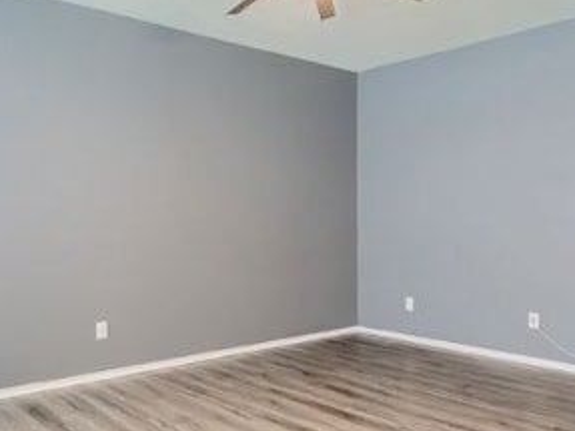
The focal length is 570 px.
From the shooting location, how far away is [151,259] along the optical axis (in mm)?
4206

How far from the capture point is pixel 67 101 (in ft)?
12.4

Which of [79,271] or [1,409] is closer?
[1,409]

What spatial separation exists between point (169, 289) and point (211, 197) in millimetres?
821

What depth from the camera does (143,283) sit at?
13.6 feet

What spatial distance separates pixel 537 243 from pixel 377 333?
175cm

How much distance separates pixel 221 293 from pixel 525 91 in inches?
114

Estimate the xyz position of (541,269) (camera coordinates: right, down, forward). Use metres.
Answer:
(1.94, 0.42, 4.47)

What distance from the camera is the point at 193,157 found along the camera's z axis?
4470 mm

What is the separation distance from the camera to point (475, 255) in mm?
4861

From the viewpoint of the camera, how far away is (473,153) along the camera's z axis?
490 centimetres

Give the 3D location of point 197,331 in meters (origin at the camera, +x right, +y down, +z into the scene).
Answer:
(-0.72, 0.92, 4.45)

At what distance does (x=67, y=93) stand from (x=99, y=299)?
1.44m

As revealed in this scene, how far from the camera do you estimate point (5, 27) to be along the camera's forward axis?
3.52 meters

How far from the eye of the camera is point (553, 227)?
14.5 feet

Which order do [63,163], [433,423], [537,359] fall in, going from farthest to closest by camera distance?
1. [537,359]
2. [63,163]
3. [433,423]

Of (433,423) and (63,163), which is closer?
(433,423)

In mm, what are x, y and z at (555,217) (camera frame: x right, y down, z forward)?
(2013, 19, 4420)

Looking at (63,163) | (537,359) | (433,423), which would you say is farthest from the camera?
(537,359)

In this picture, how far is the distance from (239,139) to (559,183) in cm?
252

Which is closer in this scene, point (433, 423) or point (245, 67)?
point (433, 423)

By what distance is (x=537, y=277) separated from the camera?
4.48 m

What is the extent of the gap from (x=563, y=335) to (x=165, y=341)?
2976mm
